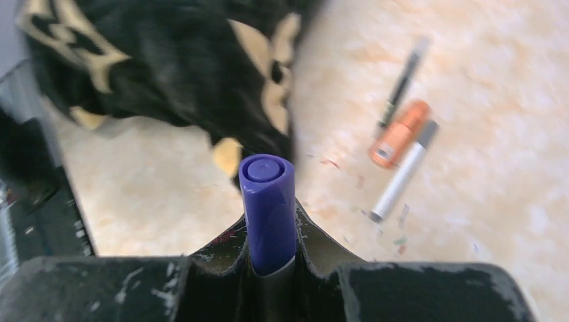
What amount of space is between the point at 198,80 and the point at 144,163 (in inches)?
8.39

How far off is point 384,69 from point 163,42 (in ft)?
0.82

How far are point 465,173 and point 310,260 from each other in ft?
0.89

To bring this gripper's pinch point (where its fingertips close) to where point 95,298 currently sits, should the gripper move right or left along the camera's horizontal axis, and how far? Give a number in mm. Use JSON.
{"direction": "left", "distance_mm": 17}

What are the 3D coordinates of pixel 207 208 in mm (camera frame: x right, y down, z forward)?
(-98, 58, 365)

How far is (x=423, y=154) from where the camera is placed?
0.30 meters

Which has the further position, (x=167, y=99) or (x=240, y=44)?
(x=167, y=99)

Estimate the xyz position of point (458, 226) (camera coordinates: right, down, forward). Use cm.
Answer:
(16.4, 6.0, 27.1)

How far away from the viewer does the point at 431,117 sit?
31.4 centimetres

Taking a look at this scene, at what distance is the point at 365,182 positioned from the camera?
0.31 metres

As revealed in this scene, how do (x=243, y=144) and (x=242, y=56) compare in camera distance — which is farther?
(x=243, y=144)

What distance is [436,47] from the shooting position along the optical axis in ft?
1.11

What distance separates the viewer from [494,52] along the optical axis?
316 mm

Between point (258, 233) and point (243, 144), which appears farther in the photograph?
point (243, 144)

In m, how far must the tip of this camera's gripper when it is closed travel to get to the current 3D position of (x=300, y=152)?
0.20

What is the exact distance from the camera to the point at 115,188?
1.406 ft

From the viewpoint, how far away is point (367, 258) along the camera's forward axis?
28.6 cm

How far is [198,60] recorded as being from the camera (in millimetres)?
267

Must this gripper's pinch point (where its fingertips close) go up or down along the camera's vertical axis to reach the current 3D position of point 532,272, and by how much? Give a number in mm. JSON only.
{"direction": "down", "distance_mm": 72}

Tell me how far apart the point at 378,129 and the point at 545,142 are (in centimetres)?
15.3

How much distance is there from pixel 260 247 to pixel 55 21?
1.213 ft

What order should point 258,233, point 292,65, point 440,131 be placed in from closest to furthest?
point 258,233
point 440,131
point 292,65

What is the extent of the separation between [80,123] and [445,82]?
20.54 inches

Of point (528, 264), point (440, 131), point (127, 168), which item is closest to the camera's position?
point (528, 264)

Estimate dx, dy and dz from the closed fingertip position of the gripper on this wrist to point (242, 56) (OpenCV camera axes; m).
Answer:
(-0.038, -0.125, 0.136)

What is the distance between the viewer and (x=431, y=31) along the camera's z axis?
35.0 centimetres

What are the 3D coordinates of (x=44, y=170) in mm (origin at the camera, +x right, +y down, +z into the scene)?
(-403, 12, 481)
